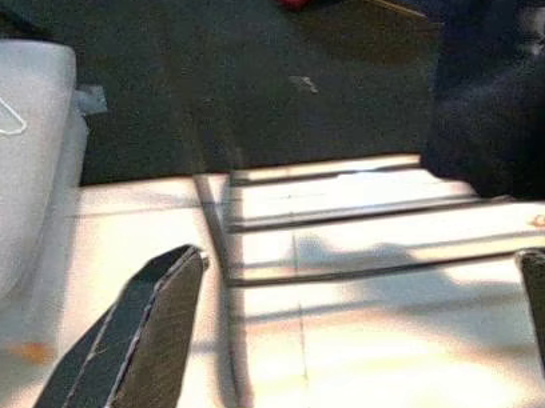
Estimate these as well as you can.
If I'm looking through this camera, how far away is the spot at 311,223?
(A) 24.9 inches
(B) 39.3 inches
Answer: (B)
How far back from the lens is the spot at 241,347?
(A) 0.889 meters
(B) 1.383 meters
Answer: (A)
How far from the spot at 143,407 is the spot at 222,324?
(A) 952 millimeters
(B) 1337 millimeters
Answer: (A)
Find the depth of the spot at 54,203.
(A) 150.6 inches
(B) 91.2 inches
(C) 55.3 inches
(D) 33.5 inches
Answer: (D)
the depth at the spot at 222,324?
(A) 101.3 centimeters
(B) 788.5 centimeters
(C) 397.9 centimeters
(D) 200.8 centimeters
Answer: (A)
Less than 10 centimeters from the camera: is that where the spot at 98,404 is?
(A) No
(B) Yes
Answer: (B)
